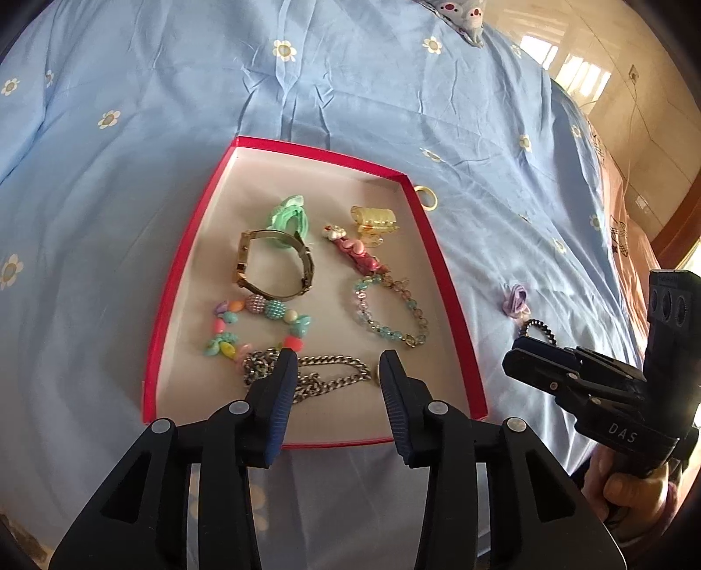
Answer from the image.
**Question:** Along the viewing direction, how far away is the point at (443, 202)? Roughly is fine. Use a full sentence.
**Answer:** From the lens, the point at (443, 202) is about 34 cm away.

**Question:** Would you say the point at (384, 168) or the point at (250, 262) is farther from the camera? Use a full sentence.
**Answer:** Out of the point at (384, 168) and the point at (250, 262), the one further from the camera is the point at (384, 168).

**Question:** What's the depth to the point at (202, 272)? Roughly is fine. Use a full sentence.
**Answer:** From where the picture was taken, the point at (202, 272) is about 18 cm away.

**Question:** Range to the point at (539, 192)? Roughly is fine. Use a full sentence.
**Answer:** Along the camera's viewing axis, the point at (539, 192) is 52 cm out.

